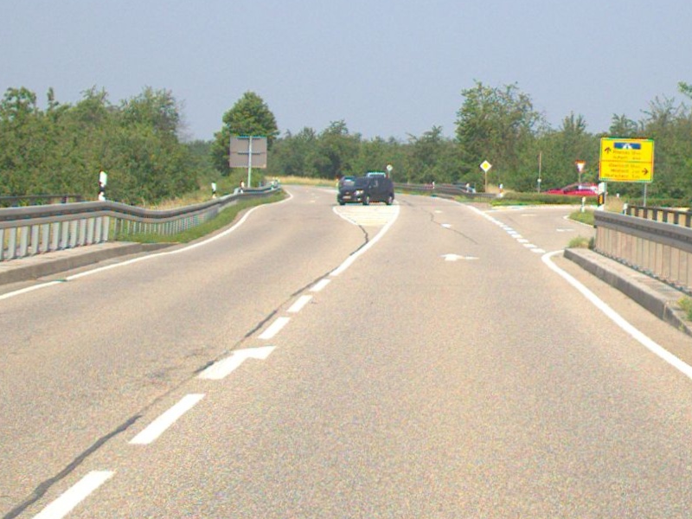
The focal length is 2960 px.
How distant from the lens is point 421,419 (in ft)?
63.6

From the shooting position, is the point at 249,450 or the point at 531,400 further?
the point at 531,400

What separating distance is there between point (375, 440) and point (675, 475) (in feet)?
8.31

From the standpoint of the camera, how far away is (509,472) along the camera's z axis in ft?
51.9

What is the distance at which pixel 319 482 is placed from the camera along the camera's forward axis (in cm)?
1530

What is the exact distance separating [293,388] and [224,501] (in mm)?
7863

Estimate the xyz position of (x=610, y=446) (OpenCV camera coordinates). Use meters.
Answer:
(1.56, 1.10, 17.50)

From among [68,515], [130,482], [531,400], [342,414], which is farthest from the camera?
[531,400]

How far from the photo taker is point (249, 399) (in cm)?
2104

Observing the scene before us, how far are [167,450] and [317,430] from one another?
169 centimetres

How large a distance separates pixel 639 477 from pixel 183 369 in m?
9.40

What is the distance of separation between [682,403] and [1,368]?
20.7 ft

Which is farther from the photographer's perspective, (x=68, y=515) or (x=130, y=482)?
(x=130, y=482)

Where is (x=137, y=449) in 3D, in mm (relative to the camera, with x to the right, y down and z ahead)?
(-1194, 1080, 17068)

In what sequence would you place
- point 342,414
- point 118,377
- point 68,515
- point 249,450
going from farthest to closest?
point 118,377 → point 342,414 → point 249,450 → point 68,515

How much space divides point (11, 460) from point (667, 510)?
13.3 feet

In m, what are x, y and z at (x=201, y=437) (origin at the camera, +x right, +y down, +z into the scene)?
(-0.87, 1.06, 17.90)

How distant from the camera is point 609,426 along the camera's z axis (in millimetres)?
18980

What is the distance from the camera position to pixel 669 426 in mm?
18979

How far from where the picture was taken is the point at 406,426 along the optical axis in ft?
62.1

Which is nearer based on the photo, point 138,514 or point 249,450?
point 138,514

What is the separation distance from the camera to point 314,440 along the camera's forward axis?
17.9 m

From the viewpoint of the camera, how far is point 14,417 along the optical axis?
19203 mm
